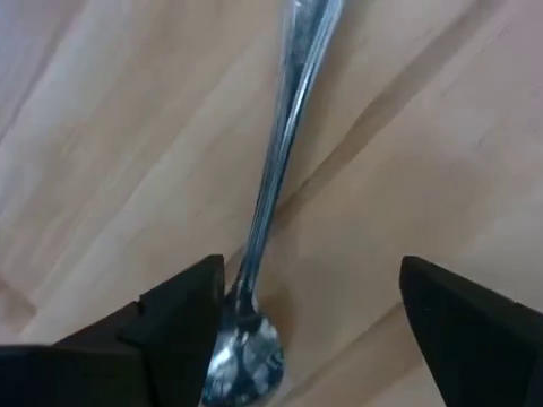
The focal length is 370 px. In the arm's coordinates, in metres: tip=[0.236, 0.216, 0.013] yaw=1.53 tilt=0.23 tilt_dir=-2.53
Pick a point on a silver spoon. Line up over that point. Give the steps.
Silver spoon: at (273, 191)
Spot straight below the gripper: (316, 258)
Error right in the image ≈ -0.014 m
Error up in the image ≈ 0.022 m
Image right, in the arm's axes = (cos(yaw), sin(yaw)) = (cos(1.53), sin(1.53)) = (0.041, 0.999)
Image up, in the arm's axes = (-sin(yaw), cos(yaw)) = (-0.999, 0.041)
Move = error right × image right + error up × image up = -0.014 × (0.041, 0.999) + 0.022 × (-0.999, 0.041) = (-0.023, -0.013) m
New position = tip + move = (0.236, 0.216) + (-0.023, -0.013) = (0.213, 0.203) m
Distance to move = √((-0.023)² + (-0.013)²) = 0.026 m
Lined up to begin with (within 0.02 m)? 0.026 ≥ 0.02, so no
